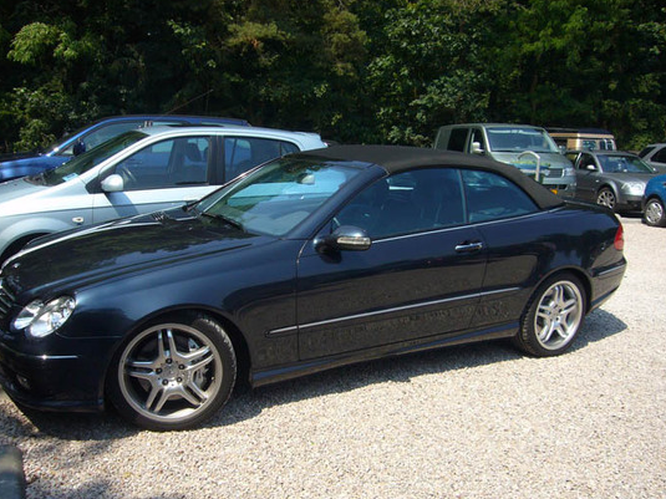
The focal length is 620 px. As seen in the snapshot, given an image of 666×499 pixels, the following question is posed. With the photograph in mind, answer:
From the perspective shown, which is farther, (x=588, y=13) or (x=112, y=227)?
(x=588, y=13)

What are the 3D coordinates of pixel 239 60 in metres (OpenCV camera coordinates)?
(-3.23, -6.54, 21.27)

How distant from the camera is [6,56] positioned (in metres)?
19.2

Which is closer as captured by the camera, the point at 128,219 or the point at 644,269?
the point at 128,219

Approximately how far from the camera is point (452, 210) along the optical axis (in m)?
4.47

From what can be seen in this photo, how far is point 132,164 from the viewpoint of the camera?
19.8 feet

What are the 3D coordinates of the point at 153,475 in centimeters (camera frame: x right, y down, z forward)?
(-89, 113, 306)

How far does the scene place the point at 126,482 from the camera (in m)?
3.00

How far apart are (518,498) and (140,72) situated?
65.5ft

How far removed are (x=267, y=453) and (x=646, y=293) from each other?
5467 mm

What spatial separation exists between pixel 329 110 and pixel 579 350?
64.3 feet

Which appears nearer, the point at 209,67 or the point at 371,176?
the point at 371,176

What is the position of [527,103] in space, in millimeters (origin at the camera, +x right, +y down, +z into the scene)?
(8394, -6297, 26676)

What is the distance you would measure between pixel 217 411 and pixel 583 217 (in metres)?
3.33

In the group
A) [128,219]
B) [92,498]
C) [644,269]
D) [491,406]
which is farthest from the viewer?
[644,269]

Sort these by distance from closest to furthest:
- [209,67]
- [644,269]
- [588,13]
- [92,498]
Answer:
1. [92,498]
2. [644,269]
3. [209,67]
4. [588,13]

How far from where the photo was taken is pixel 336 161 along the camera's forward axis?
4599 mm

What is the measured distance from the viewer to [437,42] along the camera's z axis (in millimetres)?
21831

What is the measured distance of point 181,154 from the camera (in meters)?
6.29

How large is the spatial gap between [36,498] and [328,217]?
2207 millimetres

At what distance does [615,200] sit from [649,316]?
8984 mm

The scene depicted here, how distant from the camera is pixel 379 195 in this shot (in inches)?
165

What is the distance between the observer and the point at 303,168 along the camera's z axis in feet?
15.4
